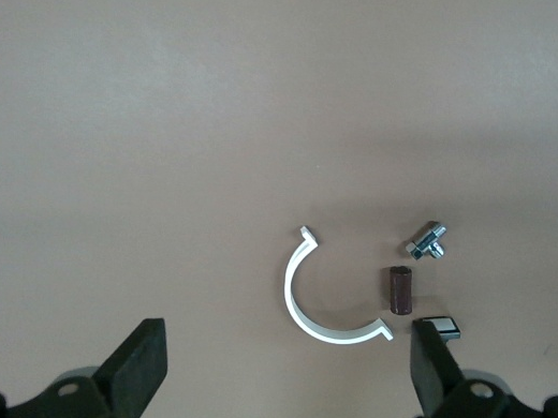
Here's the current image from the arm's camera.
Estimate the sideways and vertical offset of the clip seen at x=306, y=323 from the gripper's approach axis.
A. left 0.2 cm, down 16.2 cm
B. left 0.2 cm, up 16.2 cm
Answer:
A
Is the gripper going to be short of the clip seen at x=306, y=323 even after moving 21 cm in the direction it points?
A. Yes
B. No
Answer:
A
